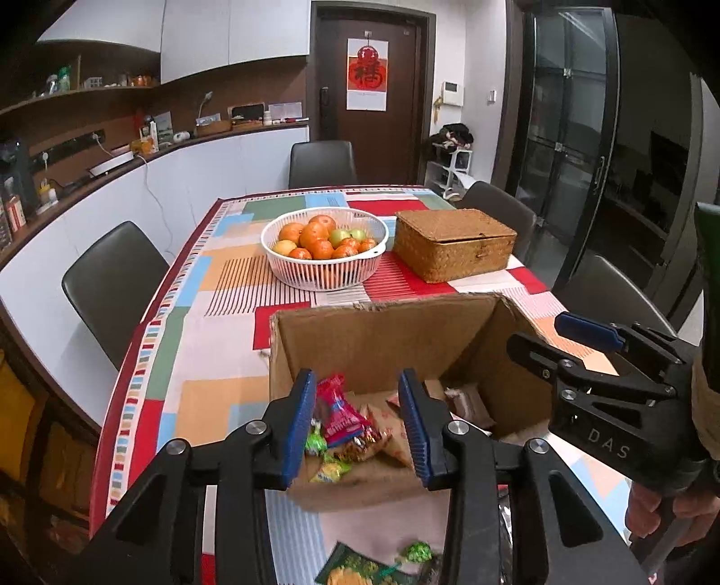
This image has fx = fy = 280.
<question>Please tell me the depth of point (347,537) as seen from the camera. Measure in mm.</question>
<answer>Looks like 203 millimeters.</answer>
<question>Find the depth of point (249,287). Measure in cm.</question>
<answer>That's 51.0 centimeters.</answer>
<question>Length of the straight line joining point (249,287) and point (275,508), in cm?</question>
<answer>roughly 39.9 centimeters</answer>
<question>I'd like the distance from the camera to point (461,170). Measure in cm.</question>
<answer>Depth: 187.5 centimeters.</answer>
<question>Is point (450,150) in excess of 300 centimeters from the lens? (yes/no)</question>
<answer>No.</answer>
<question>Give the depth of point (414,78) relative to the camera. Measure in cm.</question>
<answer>Somewhere near 171.3 centimeters.</answer>
